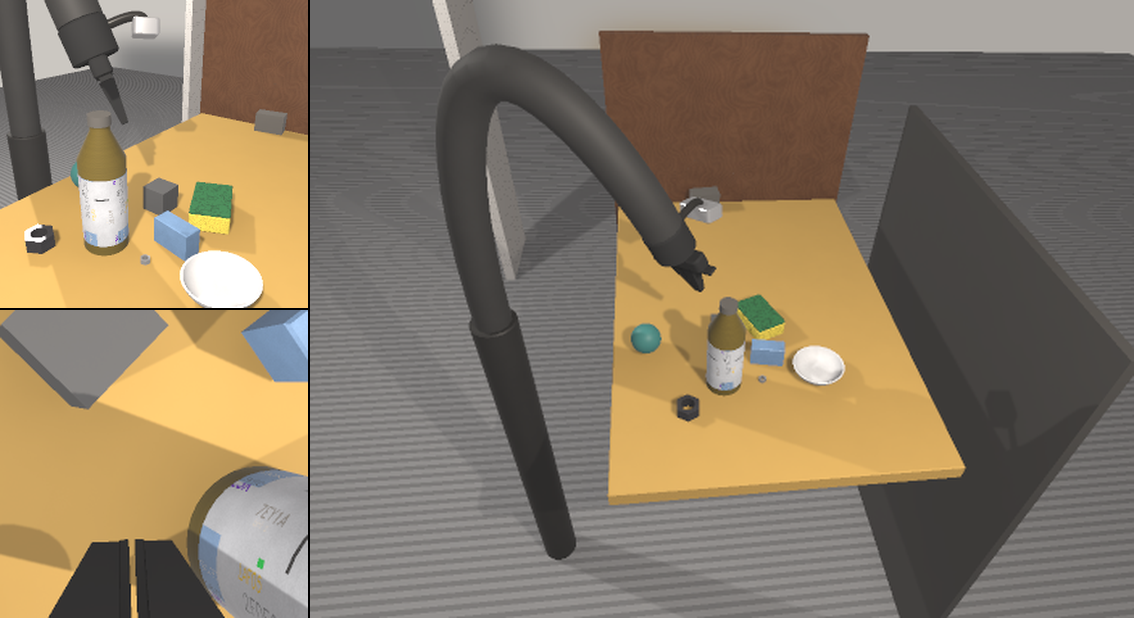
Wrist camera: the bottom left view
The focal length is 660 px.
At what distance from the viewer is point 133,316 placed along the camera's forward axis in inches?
8.92

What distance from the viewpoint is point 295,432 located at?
0.963 ft

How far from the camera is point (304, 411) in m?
0.29

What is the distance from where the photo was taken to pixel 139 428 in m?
0.27

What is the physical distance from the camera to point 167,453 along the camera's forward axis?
0.28 m

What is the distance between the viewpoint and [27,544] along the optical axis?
0.876 ft

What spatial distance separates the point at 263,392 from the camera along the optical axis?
28.8 cm
